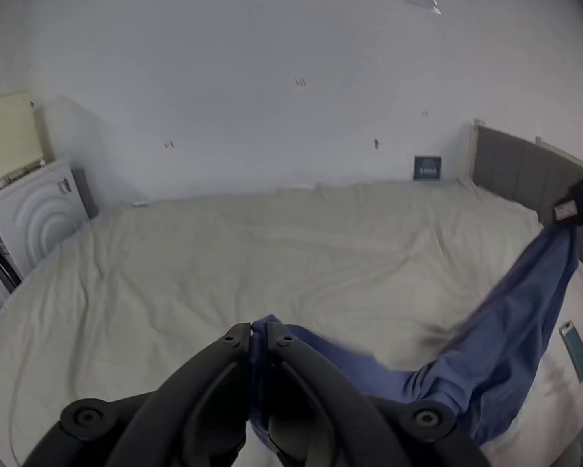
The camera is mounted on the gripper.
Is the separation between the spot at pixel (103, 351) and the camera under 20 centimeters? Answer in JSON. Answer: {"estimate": false}
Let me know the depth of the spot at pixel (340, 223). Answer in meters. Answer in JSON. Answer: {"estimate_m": 0.699}
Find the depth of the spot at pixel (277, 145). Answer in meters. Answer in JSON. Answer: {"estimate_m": 0.983}
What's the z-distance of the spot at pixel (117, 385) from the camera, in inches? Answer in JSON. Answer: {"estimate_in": 10.1}
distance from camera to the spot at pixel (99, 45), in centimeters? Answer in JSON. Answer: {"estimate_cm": 60.2}
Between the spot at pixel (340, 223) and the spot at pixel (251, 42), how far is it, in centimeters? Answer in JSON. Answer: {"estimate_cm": 82.3}
